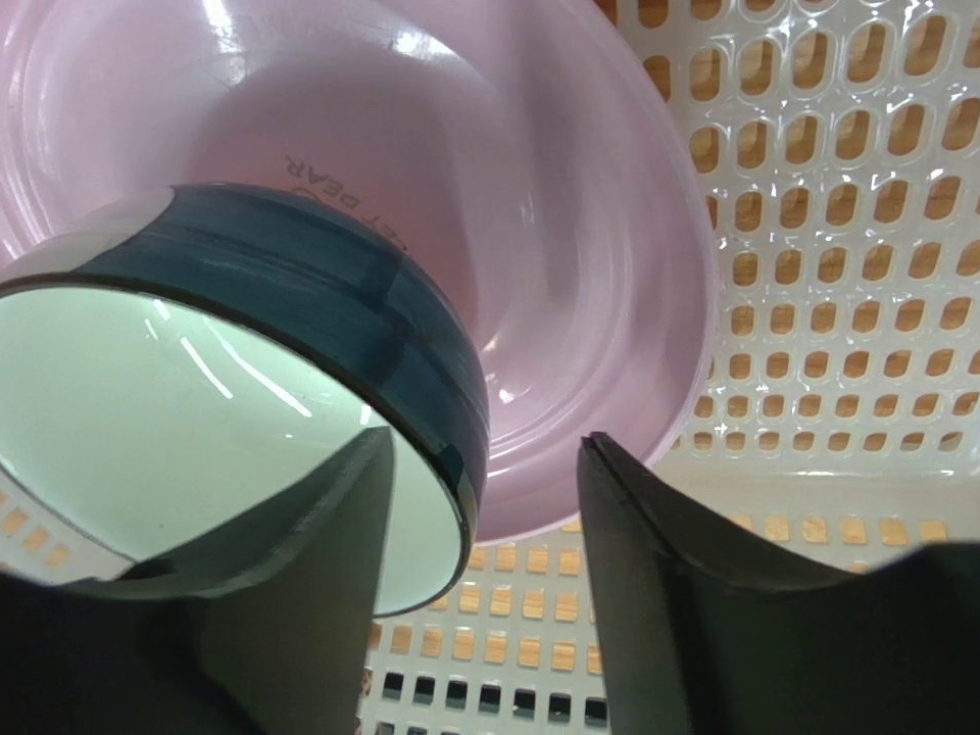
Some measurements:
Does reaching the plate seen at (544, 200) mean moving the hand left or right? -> right
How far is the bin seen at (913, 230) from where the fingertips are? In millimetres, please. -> The fingertips are 106 millimetres from the bin seen at (913, 230).
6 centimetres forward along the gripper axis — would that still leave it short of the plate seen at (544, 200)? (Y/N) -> N
